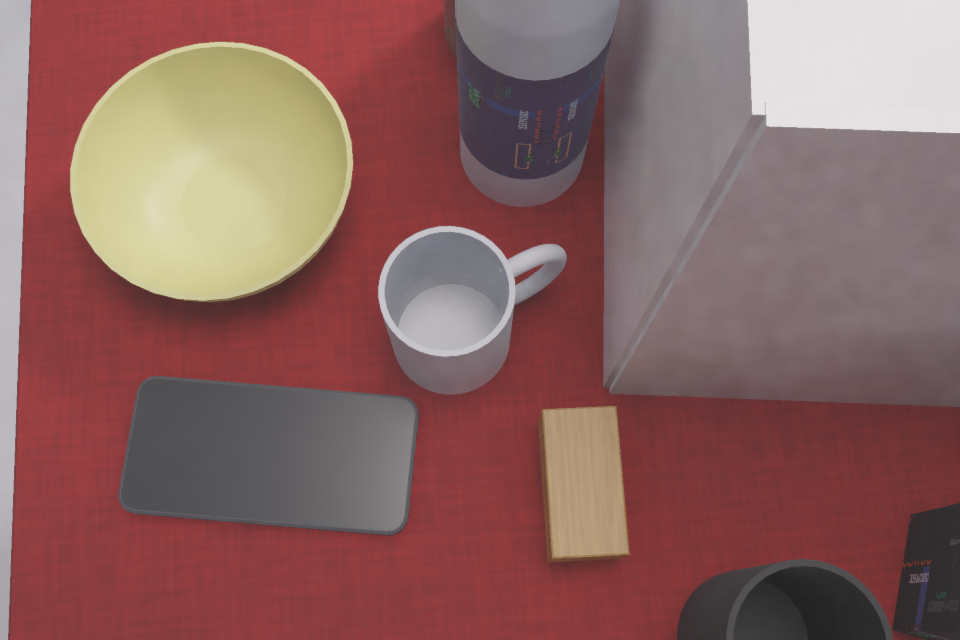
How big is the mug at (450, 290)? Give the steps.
True size ≈ 7.1 cm
Endpoints: (391, 254), (510, 328)
Size in the image = √((510 − 391)² + (328 − 254)²) = 140 px
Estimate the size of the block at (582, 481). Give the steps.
True size ≈ 7.8 cm
Endpoints: (578, 408), (588, 559)
Size in the image = √((588 − 578)² + (559 − 408)²) = 151 px
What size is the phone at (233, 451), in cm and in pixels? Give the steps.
True size ≈ 15.9 cm
Endpoints: (127, 442), (413, 467)
Size in the image = √((413 − 127)² + (467 − 442)²) = 287 px
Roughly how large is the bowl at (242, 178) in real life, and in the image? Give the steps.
True size ≈ 15.1 cm
Endpoints: (78, 137), (344, 204)
Size in the image = √((344 − 78)² + (204 − 137)²) = 274 px
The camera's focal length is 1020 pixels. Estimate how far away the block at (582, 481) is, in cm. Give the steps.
Depth = focal length × true size ÷ size in the image = 1020 × 7.8 ÷ 151 = 52.7 cm
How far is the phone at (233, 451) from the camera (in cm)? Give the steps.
Depth = focal length × true size ÷ size in the image = 1020 × 15.9 ÷ 287 = 56.5 cm
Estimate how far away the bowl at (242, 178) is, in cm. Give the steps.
Depth = focal length × true size ÷ size in the image = 1020 × 15.1 ÷ 274 = 56.2 cm
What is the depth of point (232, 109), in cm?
61.2
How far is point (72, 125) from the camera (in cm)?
62.7
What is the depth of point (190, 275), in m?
0.58
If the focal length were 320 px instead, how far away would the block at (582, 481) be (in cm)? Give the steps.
Depth = focal length × true size ÷ size in the image = 320 × 7.8 ÷ 151 = 16.5 cm
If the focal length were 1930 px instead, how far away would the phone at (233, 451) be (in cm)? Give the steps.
Depth = focal length × true size ÷ size in the image = 1930 × 15.9 ÷ 287 = 106.9 cm
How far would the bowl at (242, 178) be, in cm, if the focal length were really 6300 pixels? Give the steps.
Depth = focal length × true size ÷ size in the image = 6300 × 15.1 ÷ 274 = 347.2 cm
